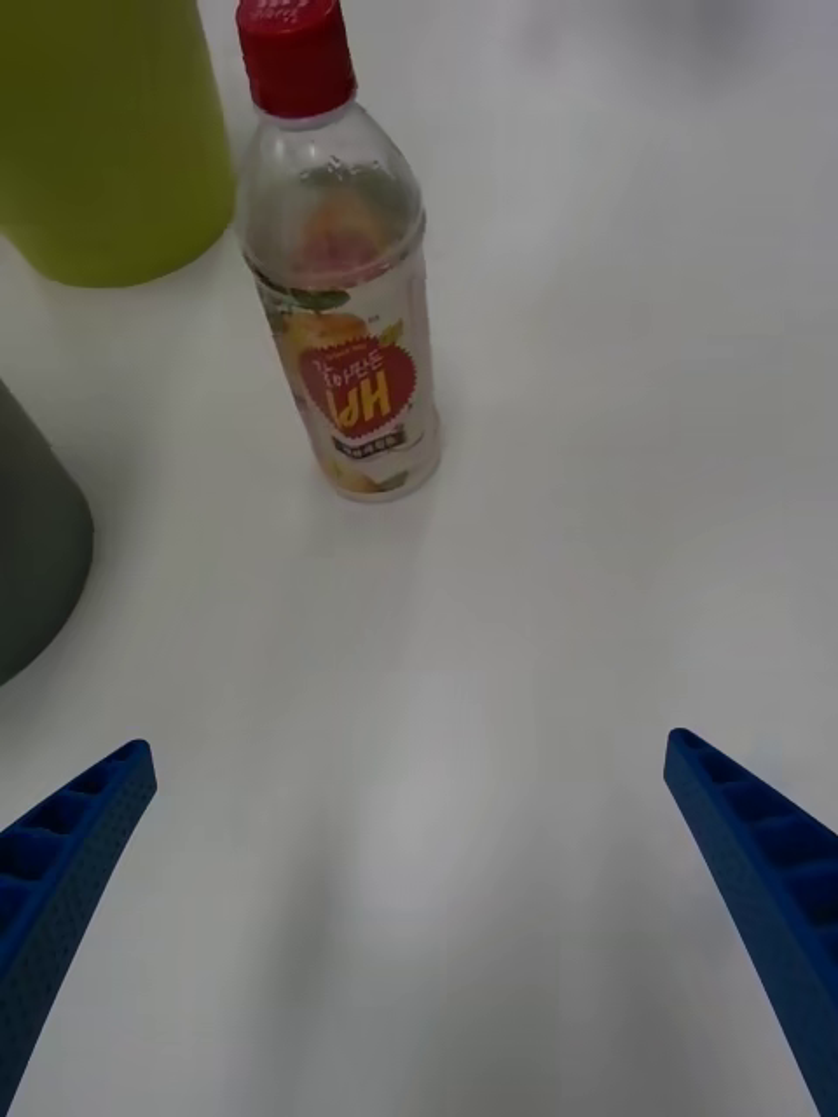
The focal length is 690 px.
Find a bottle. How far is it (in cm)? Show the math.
Location: (330, 227)
Endpoints: (245, 254), (421, 243)
Span in pixels = sqrt((421 - 245)^2 + (254 - 243)^2) = 176 px
Real span: about 6.2 cm
Distance = focal length * real span / span in pixels = 690 * 6.2 / 176 = 24.3 cm
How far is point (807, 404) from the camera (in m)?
0.365
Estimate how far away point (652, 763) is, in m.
0.290
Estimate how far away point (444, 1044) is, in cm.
25.2
